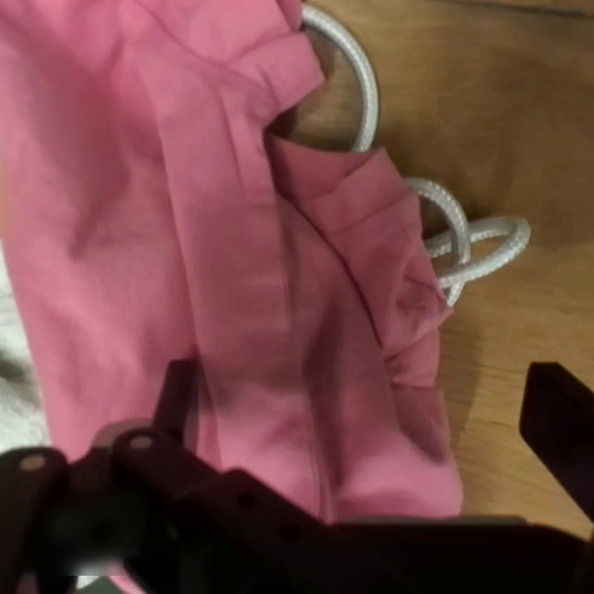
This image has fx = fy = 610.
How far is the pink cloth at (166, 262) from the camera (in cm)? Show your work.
Real span ≈ 12.5 cm
Edge pixels: (13, 292), (419, 215)
Span in pixels = √((419 − 13)² + (292 − 215)²) = 413 px
Distance = focal length × real span ÷ span in pixels = 610 × 12.5 ÷ 413 = 18.5 cm
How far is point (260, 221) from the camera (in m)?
0.18
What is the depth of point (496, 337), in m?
0.23
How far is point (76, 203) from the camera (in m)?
0.18
